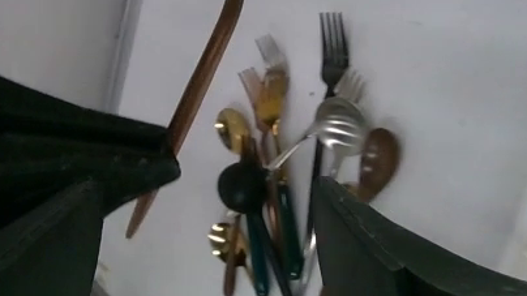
The distance from the fingertips to the copper spoon @ 381,150 is 26 cm.
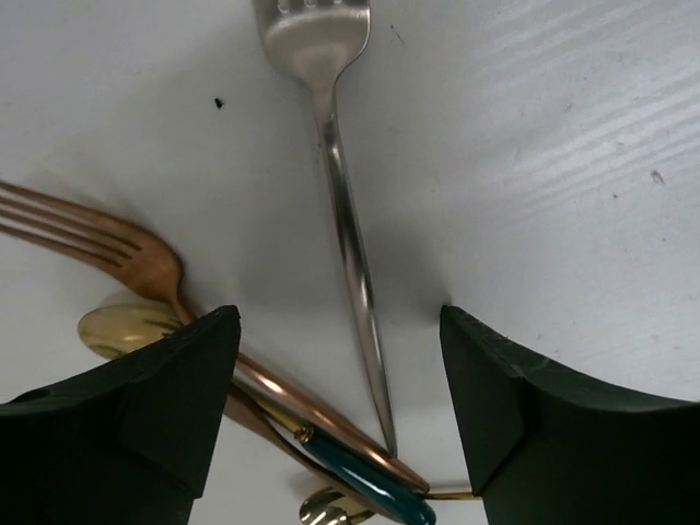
The distance from the fingertips to the teal handle is 10 cm.
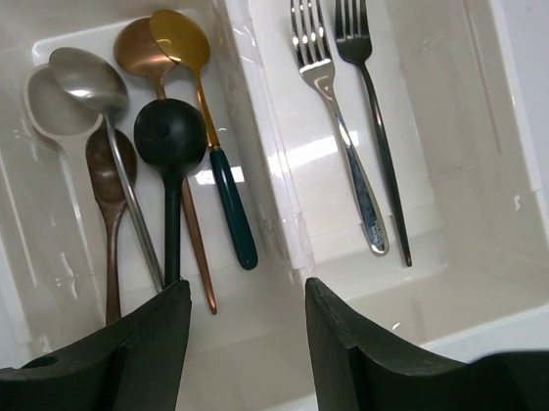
The distance from the fingertips to the black spoon @ 171,132 is 13 cm.
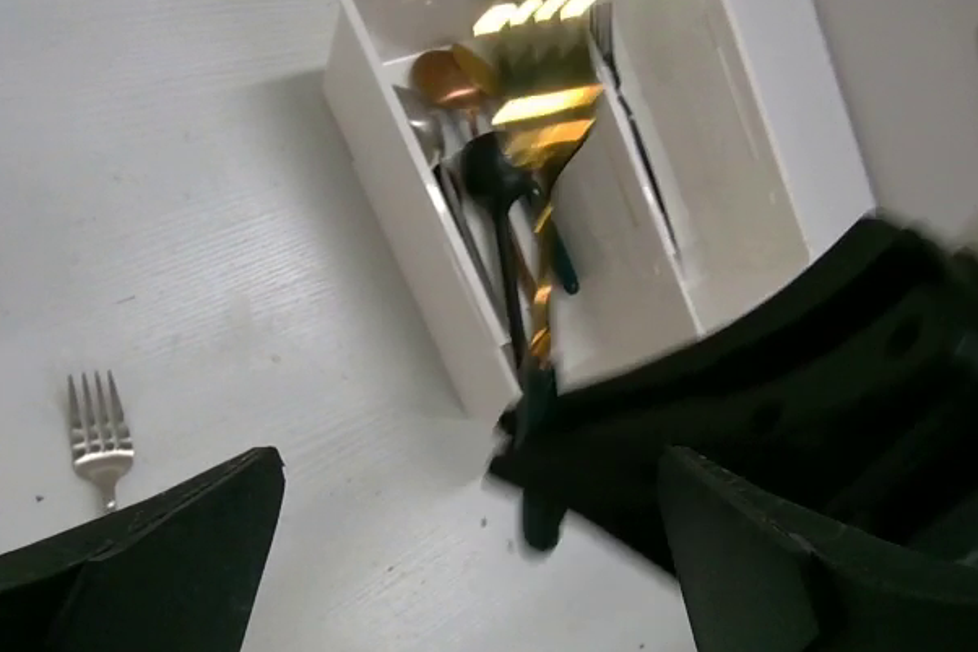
The distance from the fingertips to the silver fork is 26 cm.
